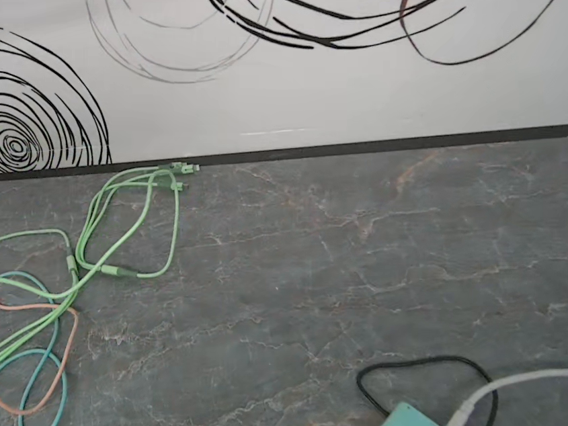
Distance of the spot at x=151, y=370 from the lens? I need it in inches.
The spot at x=151, y=370 appears at a camera distance of 14.6 inches.

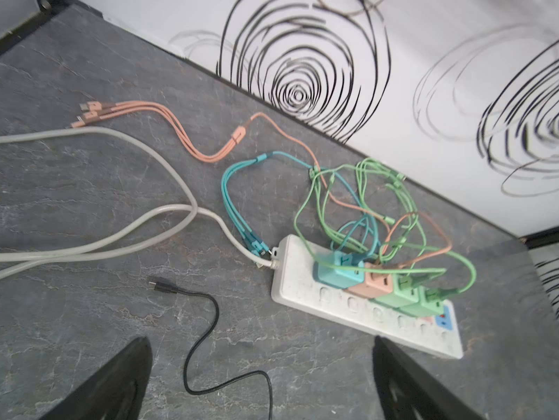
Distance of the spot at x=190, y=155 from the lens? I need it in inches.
The spot at x=190, y=155 appears at a camera distance of 12.8 inches.

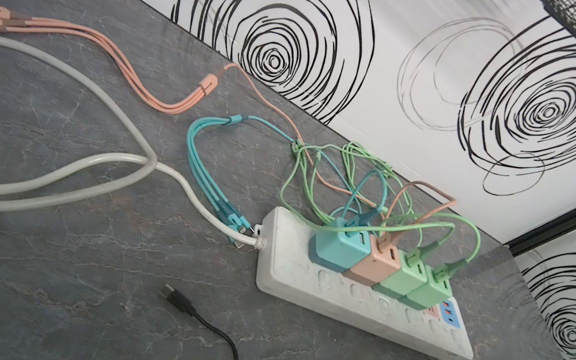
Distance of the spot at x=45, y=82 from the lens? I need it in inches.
The spot at x=45, y=82 appears at a camera distance of 11.1 inches.

